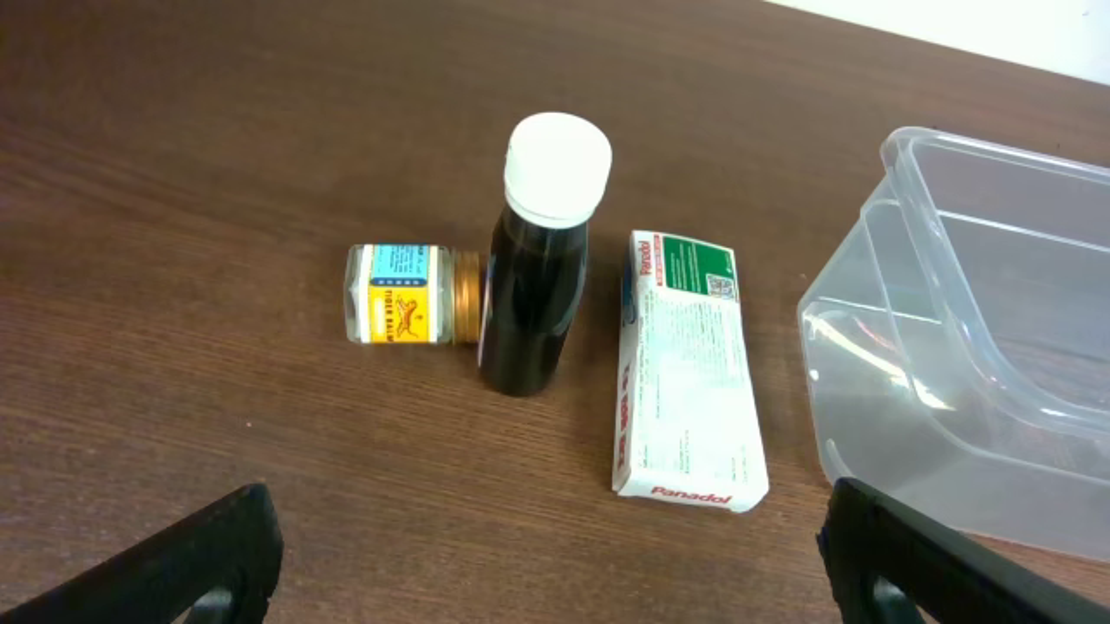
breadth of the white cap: 2.9 cm
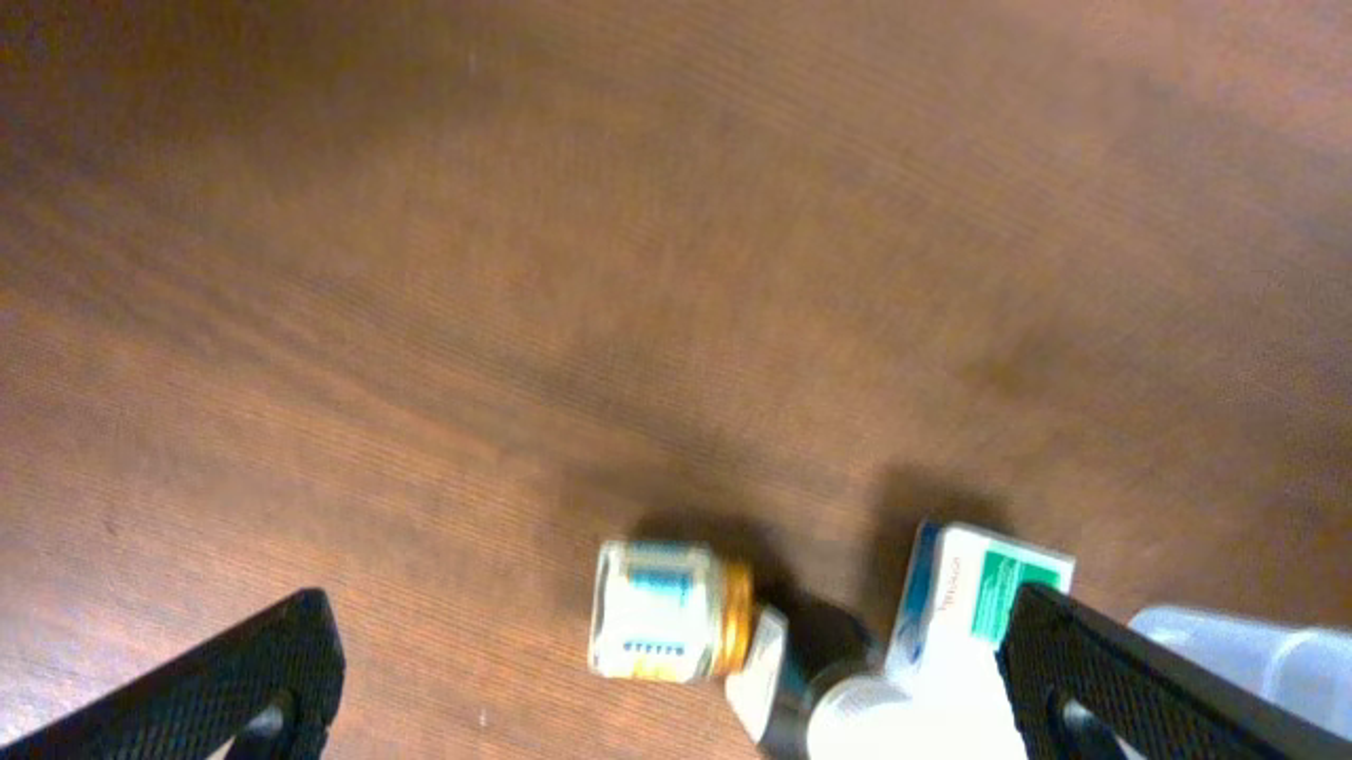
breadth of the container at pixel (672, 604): 5.2 cm
